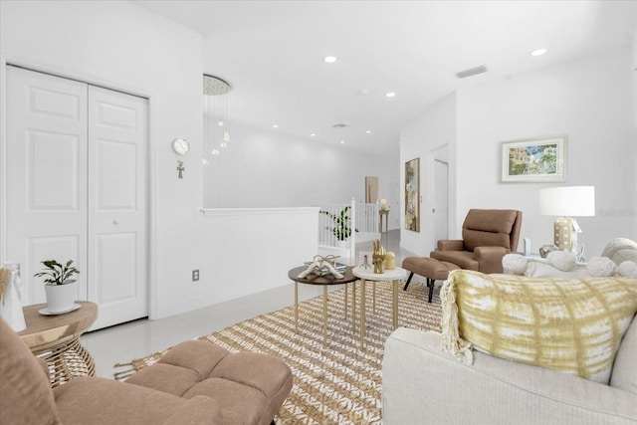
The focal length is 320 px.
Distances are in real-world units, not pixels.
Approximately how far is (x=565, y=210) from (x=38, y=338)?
12.6 ft

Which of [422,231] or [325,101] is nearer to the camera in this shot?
[325,101]

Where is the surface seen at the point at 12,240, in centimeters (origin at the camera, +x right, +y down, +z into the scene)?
(-217, 20, 223)

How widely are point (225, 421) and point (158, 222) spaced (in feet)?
7.78

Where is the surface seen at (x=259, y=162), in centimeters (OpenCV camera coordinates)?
(-138, -116, 735)

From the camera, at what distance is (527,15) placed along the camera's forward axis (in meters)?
2.99

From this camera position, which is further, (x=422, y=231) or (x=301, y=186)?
(x=301, y=186)

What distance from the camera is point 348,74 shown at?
4.30m

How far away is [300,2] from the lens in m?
2.81

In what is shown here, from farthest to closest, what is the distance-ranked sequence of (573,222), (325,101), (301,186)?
(301,186) → (325,101) → (573,222)

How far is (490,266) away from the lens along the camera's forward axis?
339 cm

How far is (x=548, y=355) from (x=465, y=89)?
16.2 feet

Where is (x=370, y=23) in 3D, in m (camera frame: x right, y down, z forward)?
(0.52, -1.88, 3.13)

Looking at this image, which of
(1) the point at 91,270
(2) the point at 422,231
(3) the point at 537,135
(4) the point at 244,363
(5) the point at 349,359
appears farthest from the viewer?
(2) the point at 422,231

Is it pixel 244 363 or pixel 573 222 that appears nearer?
pixel 244 363

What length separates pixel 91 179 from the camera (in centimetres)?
259

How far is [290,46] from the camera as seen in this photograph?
11.7 ft

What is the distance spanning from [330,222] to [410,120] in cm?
300

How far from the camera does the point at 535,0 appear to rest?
2.77 m

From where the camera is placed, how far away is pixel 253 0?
2787mm

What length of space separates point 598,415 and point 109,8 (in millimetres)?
3753

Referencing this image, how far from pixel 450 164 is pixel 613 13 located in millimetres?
2473

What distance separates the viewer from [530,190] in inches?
174
